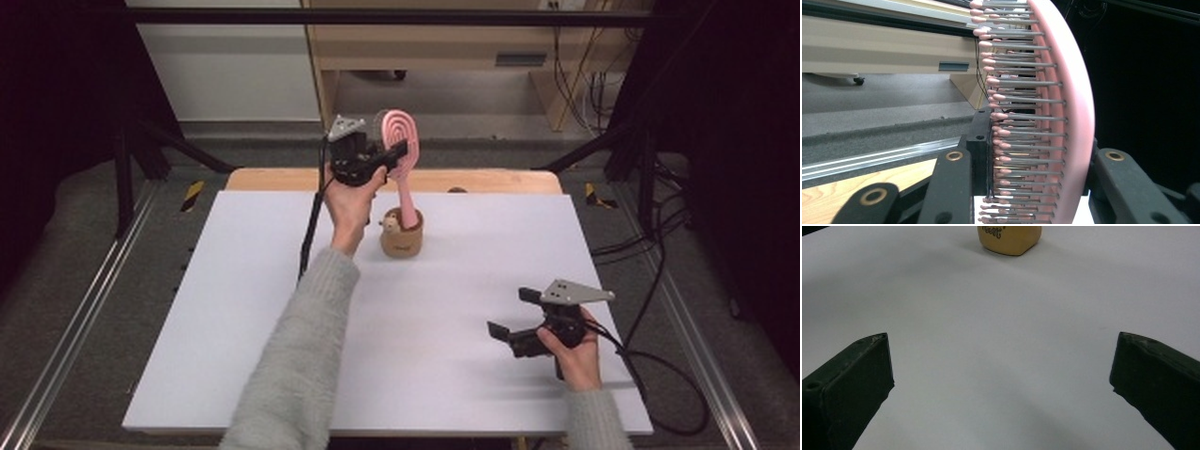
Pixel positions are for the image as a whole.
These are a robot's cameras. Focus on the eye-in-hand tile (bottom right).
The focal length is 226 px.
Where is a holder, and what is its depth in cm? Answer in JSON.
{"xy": [1011, 227], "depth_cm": 26.3}
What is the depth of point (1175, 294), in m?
0.201
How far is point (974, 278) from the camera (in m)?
0.270
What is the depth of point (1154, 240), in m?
0.268
